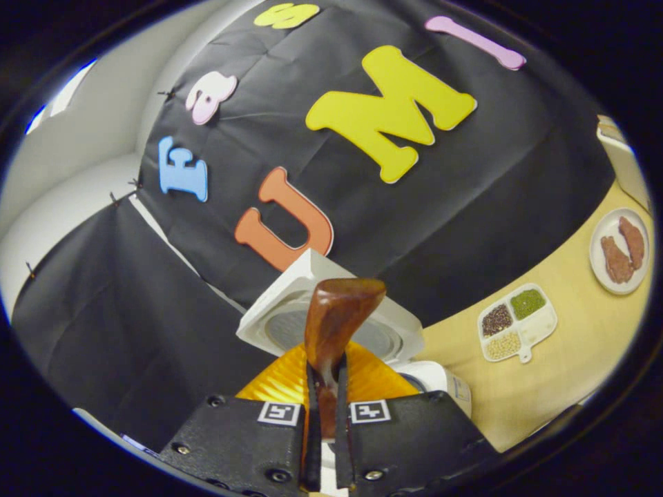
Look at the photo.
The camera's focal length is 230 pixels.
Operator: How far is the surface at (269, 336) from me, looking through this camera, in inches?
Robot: around 11.8 in
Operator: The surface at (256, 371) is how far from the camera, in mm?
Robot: around 736 mm
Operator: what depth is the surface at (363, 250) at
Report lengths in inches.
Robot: around 23.3 in
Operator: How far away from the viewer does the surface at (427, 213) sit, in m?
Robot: around 0.515 m
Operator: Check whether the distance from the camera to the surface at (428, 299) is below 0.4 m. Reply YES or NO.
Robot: NO
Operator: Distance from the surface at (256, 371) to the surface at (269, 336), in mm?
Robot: around 639 mm
